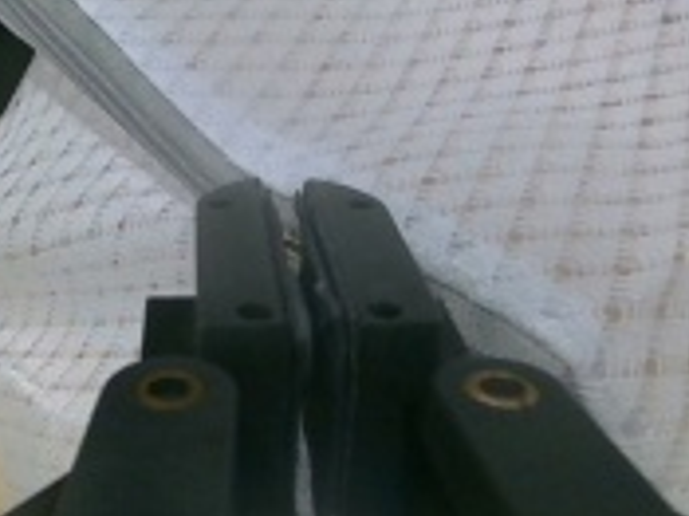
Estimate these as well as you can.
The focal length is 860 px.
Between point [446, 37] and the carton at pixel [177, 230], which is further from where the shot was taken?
carton not visible

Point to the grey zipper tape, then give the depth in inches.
[84, 53], 5.3 inches

